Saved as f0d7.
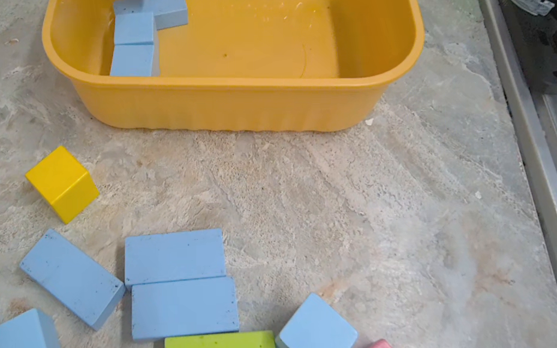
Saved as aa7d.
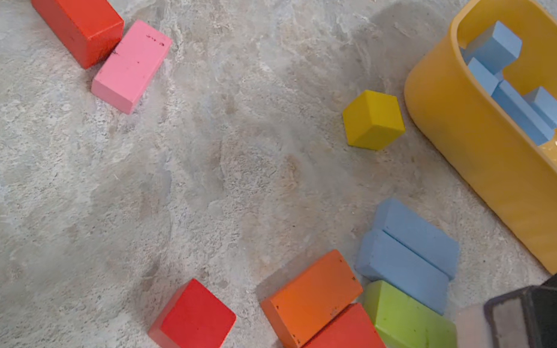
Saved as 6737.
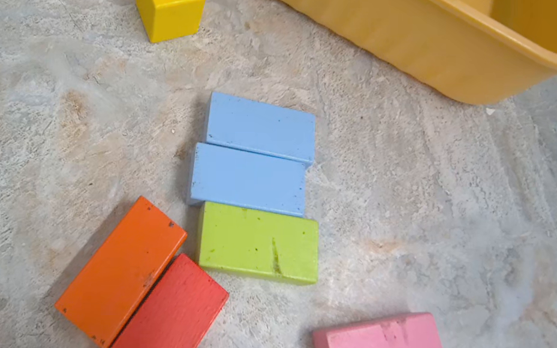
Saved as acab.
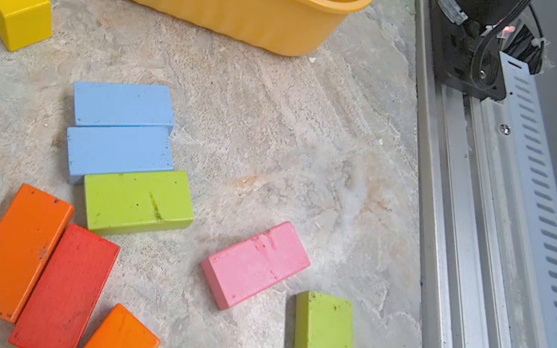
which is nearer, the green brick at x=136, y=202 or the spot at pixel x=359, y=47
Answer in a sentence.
In the comparison between the green brick at x=136, y=202 and the spot at pixel x=359, y=47, the closer to the camera is the green brick at x=136, y=202.

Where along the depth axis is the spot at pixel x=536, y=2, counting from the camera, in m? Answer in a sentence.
The estimated depth of the spot at pixel x=536, y=2 from the camera is 0.519 m.

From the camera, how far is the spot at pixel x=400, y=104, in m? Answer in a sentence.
The camera is separated from the spot at pixel x=400, y=104 by 0.357 m.

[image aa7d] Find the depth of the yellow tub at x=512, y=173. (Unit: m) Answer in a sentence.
The yellow tub at x=512, y=173 sits 0.326 m from the camera.

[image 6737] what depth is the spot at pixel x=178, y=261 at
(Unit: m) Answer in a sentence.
The camera is separated from the spot at pixel x=178, y=261 by 0.175 m.

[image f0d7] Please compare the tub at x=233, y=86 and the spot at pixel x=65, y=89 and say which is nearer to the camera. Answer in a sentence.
In the comparison between the tub at x=233, y=86 and the spot at pixel x=65, y=89, the closer to the camera is the tub at x=233, y=86.

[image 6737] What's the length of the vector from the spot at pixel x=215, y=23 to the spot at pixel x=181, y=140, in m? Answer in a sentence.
From the spot at pixel x=215, y=23 to the spot at pixel x=181, y=140 it is 0.074 m.

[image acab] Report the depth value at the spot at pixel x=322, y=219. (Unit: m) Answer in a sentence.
Looking through the camera, the spot at pixel x=322, y=219 is about 0.278 m away.

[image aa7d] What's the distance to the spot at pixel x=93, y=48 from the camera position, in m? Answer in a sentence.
From the lens, the spot at pixel x=93, y=48 is about 0.226 m away.

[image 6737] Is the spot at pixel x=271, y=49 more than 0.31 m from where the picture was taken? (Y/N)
N.

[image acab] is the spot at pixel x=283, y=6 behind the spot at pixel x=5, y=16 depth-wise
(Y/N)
Y.

